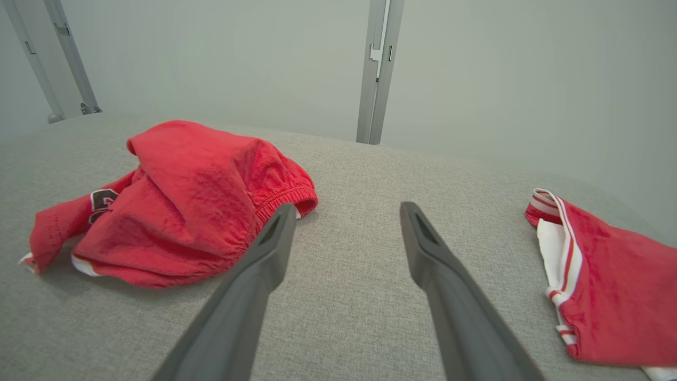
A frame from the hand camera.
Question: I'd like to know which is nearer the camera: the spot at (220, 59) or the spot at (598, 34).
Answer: The spot at (598, 34)

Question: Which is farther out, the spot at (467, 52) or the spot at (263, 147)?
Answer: The spot at (467, 52)

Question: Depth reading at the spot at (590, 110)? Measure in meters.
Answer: 0.579 m

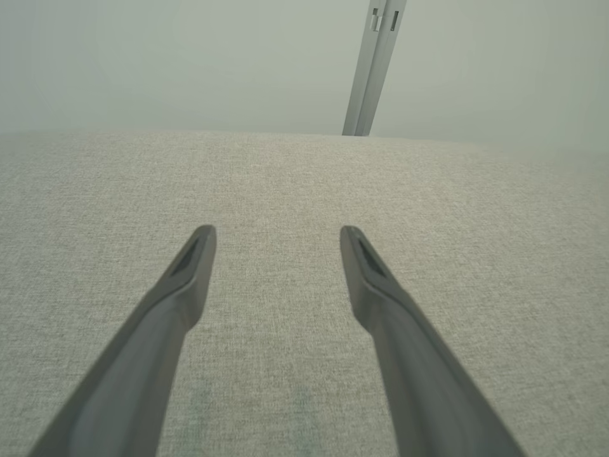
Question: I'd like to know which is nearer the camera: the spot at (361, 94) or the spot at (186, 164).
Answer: The spot at (186, 164)

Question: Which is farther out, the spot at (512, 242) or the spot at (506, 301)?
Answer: The spot at (512, 242)

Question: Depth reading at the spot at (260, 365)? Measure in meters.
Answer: 0.158 m

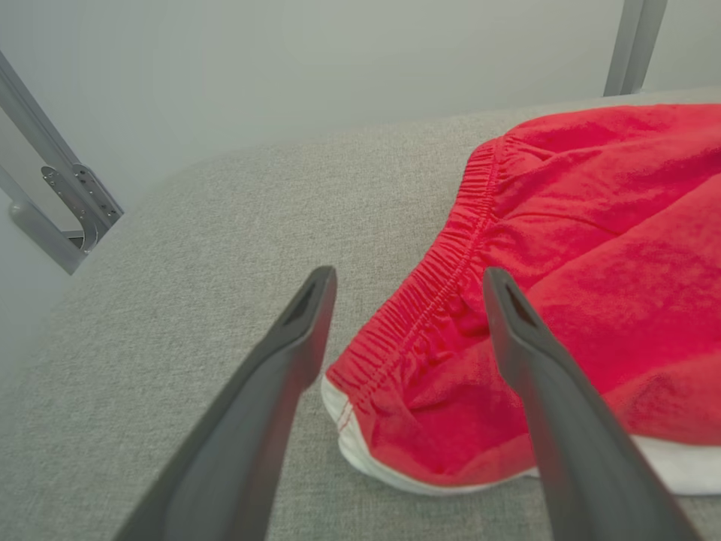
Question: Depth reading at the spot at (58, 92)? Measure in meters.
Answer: 0.601 m

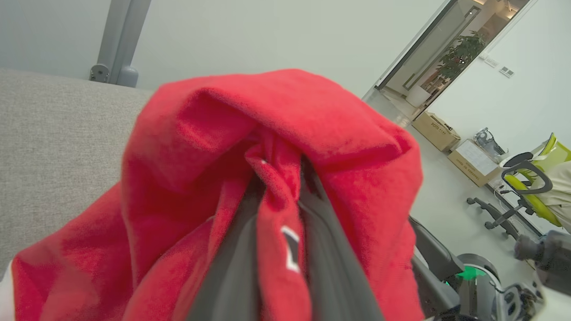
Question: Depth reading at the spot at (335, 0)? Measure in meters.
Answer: 0.684 m

